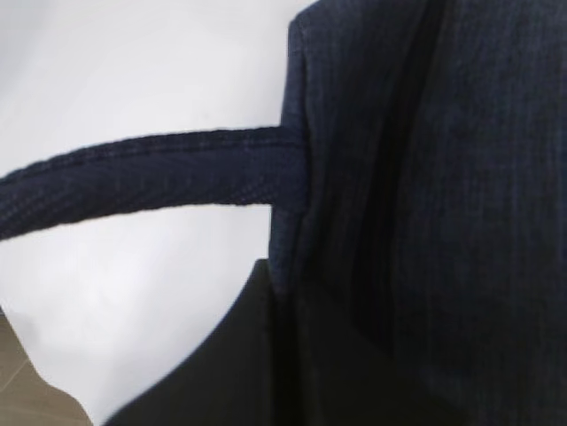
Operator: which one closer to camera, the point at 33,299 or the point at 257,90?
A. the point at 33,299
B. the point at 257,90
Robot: B. the point at 257,90
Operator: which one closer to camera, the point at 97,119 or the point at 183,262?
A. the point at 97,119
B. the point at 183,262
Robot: B. the point at 183,262
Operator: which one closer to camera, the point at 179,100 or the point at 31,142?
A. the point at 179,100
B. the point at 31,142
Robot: A. the point at 179,100
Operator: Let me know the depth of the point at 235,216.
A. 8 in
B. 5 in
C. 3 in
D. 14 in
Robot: D. 14 in
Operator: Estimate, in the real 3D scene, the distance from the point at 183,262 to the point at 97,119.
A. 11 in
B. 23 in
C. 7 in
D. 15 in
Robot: C. 7 in
